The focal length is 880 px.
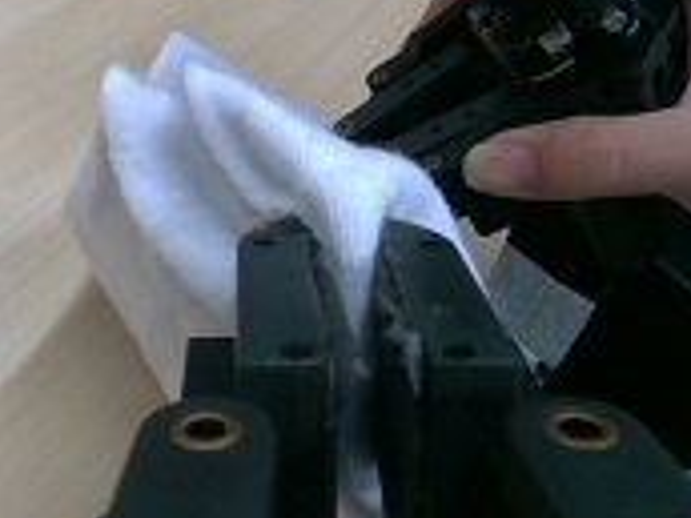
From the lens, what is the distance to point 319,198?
11.2 cm

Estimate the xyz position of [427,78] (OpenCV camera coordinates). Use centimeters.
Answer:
(2.4, -5.5, 26.6)

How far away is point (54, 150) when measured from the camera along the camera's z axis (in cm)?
26.2

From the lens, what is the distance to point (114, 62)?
30.0 centimetres

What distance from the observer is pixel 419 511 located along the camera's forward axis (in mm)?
80

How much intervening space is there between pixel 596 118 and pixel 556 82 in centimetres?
1.5

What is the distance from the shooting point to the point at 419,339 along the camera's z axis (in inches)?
3.21

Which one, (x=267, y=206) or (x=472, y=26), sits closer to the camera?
(x=267, y=206)

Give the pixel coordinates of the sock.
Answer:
(210, 158)

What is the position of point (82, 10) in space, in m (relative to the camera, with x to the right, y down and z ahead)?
(-0.095, -0.090, 0.306)

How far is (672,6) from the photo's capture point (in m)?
0.233

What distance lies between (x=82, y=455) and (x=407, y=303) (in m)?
0.153

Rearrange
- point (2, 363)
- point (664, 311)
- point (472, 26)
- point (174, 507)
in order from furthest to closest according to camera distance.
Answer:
point (664, 311) → point (472, 26) → point (2, 363) → point (174, 507)

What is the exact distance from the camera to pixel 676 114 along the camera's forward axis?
0.227 meters

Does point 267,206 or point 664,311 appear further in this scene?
point 664,311

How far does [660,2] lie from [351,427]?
180 mm

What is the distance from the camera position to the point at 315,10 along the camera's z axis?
15.77 inches

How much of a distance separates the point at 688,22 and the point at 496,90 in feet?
0.175
